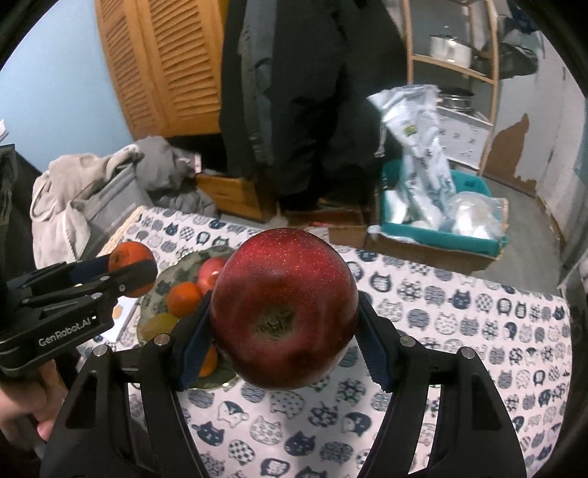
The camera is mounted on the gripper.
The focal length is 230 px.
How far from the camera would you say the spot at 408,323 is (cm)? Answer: 28.5
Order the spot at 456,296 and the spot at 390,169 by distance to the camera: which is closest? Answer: spot at 456,296
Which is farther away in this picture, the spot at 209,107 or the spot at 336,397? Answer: spot at 209,107
